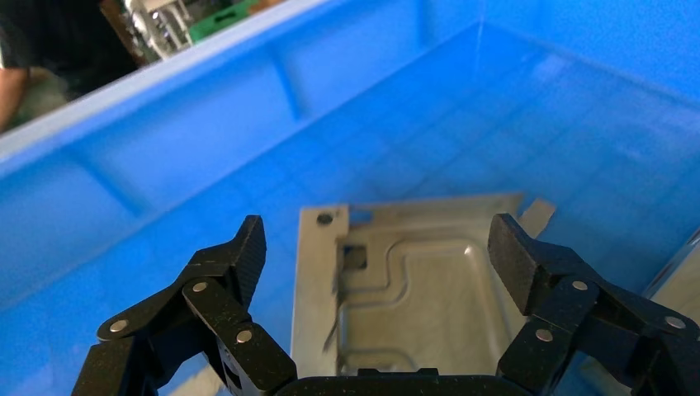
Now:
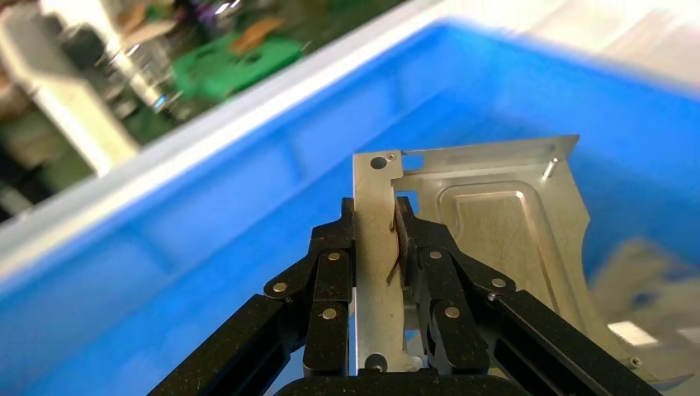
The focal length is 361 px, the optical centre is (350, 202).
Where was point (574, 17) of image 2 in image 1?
out of view
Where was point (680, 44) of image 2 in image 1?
out of view
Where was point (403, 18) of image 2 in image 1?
out of view
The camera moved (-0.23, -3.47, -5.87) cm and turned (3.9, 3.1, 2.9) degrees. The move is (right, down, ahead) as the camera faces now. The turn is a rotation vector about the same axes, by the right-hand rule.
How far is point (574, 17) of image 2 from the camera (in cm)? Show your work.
Match in image 1: out of view, so can't triangulate
Estimated depth ≈ 45.1 cm
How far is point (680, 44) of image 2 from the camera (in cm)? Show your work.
Match in image 1: out of view, so can't triangulate
Estimated depth ≈ 38.9 cm
